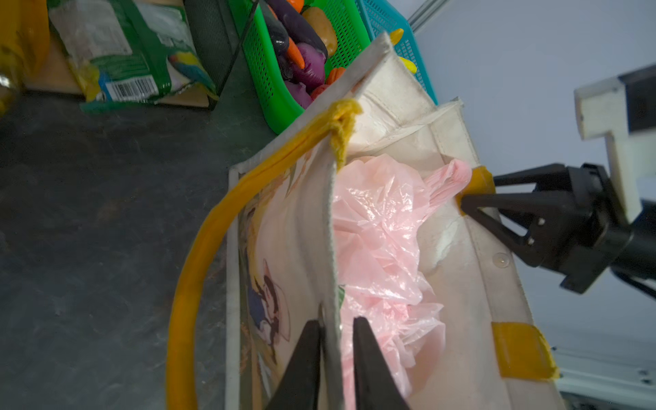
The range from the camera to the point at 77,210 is 0.203 metres.
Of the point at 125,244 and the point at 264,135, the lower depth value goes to the point at 125,244.
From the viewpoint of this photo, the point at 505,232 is 0.220 metres away.
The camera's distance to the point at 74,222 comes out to 0.200 metres.
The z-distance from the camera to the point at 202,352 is 0.232 metres.
